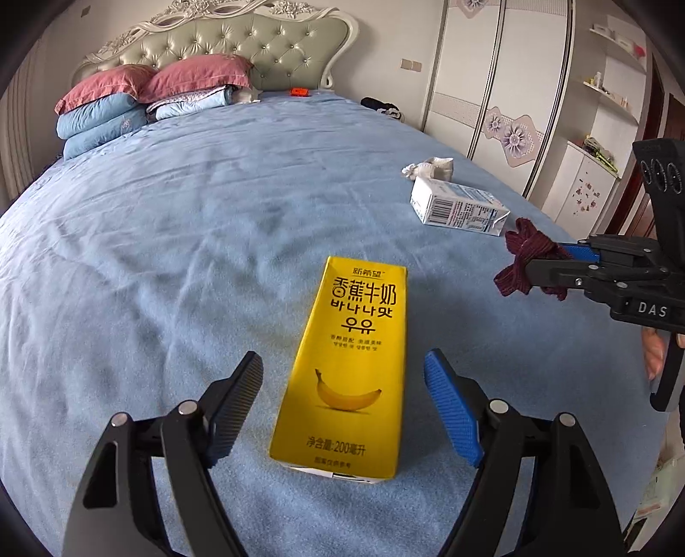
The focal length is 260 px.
Distance of the yellow box at 338,424 relative to the white carton at 441,204? A rough figure will do. -> Close to 24 centimetres.
Give your best guess for how wide the yellow box at 338,424 is. A rough figure will do. -> Just about 5 centimetres.
Which of the yellow box at 338,424 and the white carton at 441,204 is at the front, depth-wise? -> The yellow box is in front.
